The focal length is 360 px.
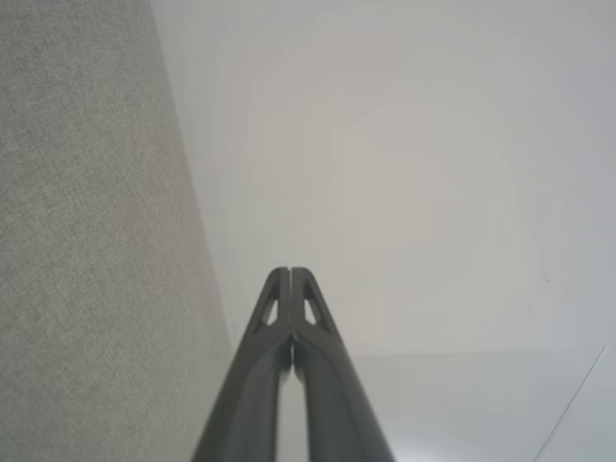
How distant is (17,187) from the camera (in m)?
0.164

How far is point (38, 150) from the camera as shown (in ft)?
0.583

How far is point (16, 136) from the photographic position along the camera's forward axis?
16.3 centimetres

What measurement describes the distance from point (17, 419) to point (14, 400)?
10 mm

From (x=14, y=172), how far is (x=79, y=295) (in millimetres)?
81

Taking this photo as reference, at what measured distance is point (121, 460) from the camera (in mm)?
251

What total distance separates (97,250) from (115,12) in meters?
0.188

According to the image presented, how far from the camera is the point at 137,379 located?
0.912 ft

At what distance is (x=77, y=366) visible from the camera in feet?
0.676

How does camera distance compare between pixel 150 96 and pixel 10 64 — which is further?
pixel 150 96

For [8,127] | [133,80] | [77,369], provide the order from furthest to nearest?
1. [133,80]
2. [77,369]
3. [8,127]

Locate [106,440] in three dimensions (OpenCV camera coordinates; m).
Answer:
(-0.135, 0.141, 0.233)

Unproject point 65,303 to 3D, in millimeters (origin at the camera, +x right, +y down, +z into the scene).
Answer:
(-139, 41, 197)

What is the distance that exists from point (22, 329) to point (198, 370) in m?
0.282

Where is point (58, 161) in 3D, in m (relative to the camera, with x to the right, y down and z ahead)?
(-0.141, -0.039, 0.193)

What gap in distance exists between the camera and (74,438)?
7.99 inches

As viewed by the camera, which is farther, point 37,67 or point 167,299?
point 167,299

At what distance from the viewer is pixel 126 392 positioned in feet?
0.852

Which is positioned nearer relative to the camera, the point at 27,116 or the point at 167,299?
the point at 27,116

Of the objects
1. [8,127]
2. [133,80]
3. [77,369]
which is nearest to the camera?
[8,127]

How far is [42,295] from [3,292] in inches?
0.91

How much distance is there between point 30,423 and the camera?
0.564 ft

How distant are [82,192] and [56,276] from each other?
0.180ft
